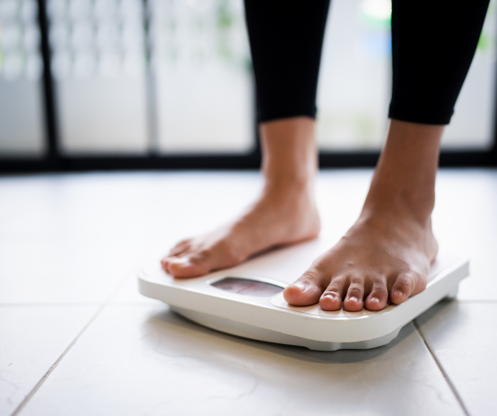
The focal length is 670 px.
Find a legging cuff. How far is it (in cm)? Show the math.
Position in the image: (420, 114)
Edges: (388, 112), (450, 117)
Span in pixels = sqrt((450 - 388)**2 + (117 - 112)**2) = 62 px
Actual span ~ 7.7 cm
Depth = focal length * actual span / span in pixels = 670 * 7.7 / 62 = 83.2 cm
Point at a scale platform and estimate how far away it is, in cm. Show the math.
Position in the image: (281, 320)
Edges: (140, 291), (452, 296)
Span in pixels = sqrt((452 - 140)**2 + (296 - 291)**2) = 312 px
Actual span ~ 36.2 cm
Depth = focal length * actual span / span in pixels = 670 * 36.2 / 312 = 77.7 cm
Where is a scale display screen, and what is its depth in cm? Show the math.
Position in the image: (247, 286)
Edges: (210, 283), (282, 290)
Span in pixels = sqrt((282 - 210)**2 + (290 - 283)**2) = 72 px
Actual span ~ 8.8 cm
Depth = focal length * actual span / span in pixels = 670 * 8.8 / 72 = 81.9 cm
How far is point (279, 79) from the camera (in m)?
1.001
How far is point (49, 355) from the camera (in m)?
0.746
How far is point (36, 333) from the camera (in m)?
0.793
